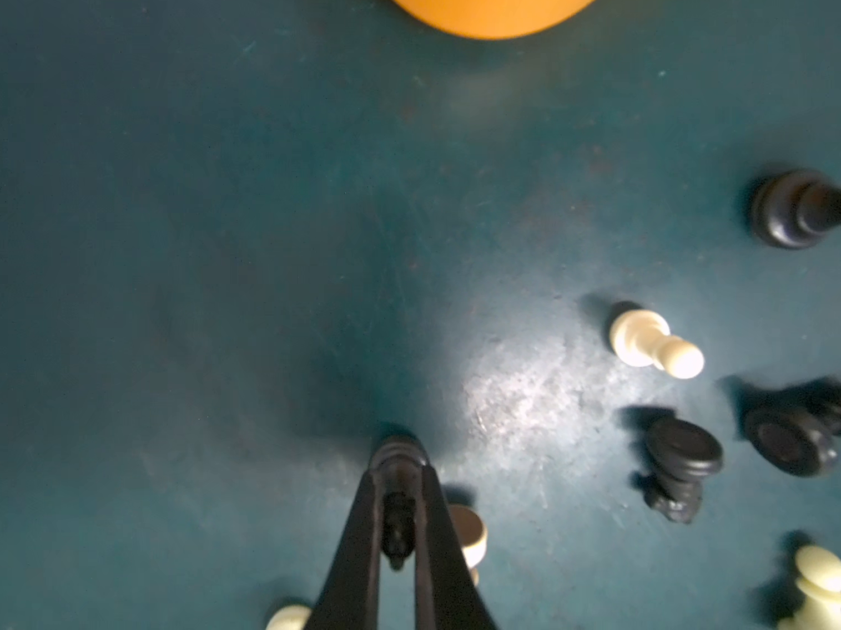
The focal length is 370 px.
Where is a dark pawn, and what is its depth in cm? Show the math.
Location: (685, 451)
Opposite edges: (652, 508), (697, 426)
Apparent size = √((697 - 652)² + (508 - 426)²) = 94 px
True size ≈ 2.7 cm
Depth = focal length × true size / apparent size = 370 × 2.7 / 94 = 10.6 cm
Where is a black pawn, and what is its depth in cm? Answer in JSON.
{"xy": [796, 420], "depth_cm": 10.3}
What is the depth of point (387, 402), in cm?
11.6
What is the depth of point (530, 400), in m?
0.12
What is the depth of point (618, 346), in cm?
11.1
